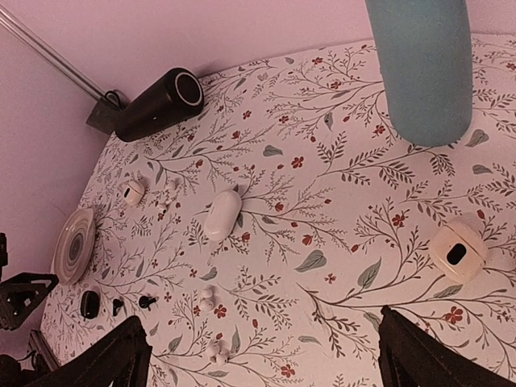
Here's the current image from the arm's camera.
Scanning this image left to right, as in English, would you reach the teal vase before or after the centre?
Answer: After.
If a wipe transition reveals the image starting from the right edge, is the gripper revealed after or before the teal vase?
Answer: After.
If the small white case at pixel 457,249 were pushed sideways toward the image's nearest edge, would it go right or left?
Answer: Right.
